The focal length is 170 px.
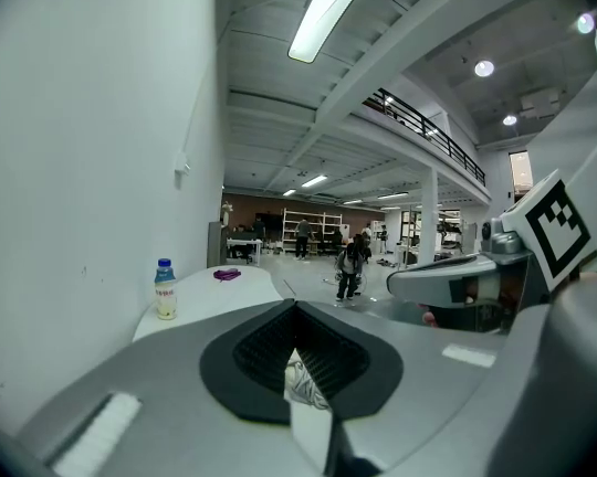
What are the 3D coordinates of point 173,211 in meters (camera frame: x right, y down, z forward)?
(-0.593, -0.115, 0.664)

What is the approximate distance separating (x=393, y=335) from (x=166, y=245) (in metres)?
0.843

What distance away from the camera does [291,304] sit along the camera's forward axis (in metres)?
0.106

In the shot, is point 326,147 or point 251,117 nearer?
point 251,117

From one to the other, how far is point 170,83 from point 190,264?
1.051 meters

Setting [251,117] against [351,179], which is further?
[351,179]

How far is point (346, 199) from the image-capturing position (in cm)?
509.7

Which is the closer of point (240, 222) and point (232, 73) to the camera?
point (232, 73)

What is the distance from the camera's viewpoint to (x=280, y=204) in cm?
521.7

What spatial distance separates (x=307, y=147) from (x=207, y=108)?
6.569 feet

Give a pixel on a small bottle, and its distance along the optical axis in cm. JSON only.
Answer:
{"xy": [165, 289], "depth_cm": 42.6}

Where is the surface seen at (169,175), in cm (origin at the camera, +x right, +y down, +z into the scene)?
(-54.8, -25.8, 56.2)

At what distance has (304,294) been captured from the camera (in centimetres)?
323.0

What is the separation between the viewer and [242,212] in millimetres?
5001

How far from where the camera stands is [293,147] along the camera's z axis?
294.7 centimetres

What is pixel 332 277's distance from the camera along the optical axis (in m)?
4.329

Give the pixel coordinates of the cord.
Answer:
(302, 381)

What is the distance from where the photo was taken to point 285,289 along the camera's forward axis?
3.339 m

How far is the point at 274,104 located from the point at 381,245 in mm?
5014
